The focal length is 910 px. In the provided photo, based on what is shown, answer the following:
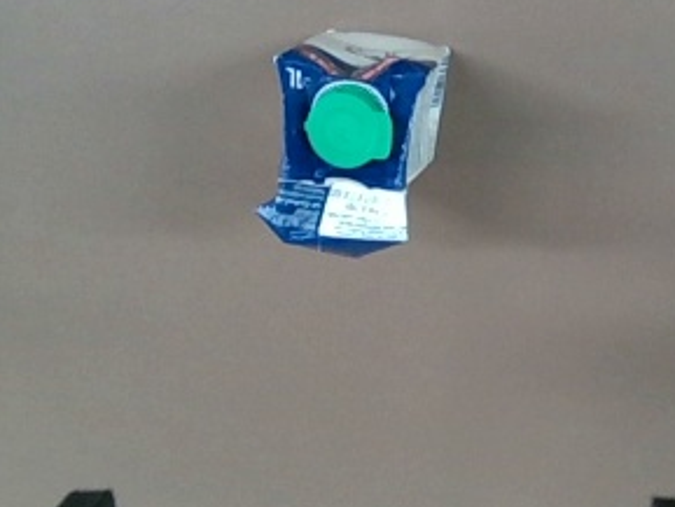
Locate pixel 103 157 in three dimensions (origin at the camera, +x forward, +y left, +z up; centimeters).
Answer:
(57.9, 14.3, 6.0)

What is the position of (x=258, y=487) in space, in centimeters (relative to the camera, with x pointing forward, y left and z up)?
(62.6, 5.1, -15.5)

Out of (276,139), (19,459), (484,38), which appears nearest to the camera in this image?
(484,38)

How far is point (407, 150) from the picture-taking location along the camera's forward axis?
1.191ft

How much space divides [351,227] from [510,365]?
0.822 feet

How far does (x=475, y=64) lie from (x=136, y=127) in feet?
0.693

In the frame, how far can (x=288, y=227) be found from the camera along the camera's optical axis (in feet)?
1.209

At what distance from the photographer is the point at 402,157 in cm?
36.0

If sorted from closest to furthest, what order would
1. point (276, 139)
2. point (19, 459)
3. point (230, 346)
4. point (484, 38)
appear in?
point (484, 38) < point (276, 139) < point (230, 346) < point (19, 459)

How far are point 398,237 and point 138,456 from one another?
0.340 m

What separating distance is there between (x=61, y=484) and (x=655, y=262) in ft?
1.380

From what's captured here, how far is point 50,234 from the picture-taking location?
1.962 ft

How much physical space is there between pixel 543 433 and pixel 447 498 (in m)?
0.079

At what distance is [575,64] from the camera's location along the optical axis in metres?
0.520

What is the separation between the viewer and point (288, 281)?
0.584 m

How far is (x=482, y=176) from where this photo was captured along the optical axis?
547 millimetres

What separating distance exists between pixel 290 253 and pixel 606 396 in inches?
8.72

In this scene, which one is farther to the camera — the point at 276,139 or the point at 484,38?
the point at 276,139

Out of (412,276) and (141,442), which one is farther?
(141,442)

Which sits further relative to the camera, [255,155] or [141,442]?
[141,442]

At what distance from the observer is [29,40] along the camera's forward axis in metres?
0.565

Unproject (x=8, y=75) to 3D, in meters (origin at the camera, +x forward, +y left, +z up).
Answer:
(0.573, 0.199, 0.109)

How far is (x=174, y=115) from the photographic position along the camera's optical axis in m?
0.565
